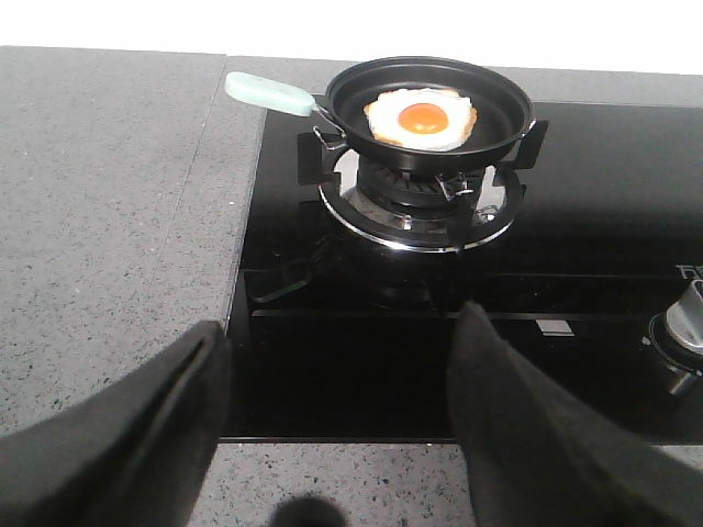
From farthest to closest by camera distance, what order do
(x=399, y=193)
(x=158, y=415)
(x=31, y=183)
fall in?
(x=31, y=183), (x=399, y=193), (x=158, y=415)

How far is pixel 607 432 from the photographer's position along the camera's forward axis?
0.077 m

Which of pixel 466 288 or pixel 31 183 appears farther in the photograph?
pixel 31 183

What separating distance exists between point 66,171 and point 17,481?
487mm

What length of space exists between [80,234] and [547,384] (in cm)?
42.0

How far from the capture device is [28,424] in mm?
312

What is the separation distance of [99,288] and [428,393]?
0.242 metres

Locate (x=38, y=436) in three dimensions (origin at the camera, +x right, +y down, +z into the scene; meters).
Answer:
(-0.040, 0.025, 0.069)

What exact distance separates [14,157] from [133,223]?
15.7 centimetres

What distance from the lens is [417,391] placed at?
33.4 centimetres

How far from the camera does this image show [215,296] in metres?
0.387

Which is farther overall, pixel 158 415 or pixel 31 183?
pixel 31 183

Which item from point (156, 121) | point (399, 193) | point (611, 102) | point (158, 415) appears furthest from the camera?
point (611, 102)

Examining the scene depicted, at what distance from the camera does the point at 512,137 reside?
0.395 metres

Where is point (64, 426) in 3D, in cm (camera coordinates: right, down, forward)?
(-3.8, 2.5, 7.2)

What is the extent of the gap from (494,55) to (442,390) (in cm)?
51.0

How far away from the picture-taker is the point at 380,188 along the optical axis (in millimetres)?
441

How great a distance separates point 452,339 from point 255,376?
0.132 meters

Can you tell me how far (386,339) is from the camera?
0.363m

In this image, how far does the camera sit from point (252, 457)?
302 mm

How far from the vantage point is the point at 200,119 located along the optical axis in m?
0.566

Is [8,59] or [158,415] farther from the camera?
[8,59]

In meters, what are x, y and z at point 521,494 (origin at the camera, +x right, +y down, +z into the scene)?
(0.027, 0.041, 0.087)
